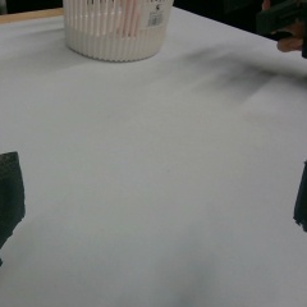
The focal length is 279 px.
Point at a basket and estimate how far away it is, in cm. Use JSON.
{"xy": [118, 28], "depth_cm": 33.6}
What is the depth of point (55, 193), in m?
0.188
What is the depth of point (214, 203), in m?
0.203
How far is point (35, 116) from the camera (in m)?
0.250
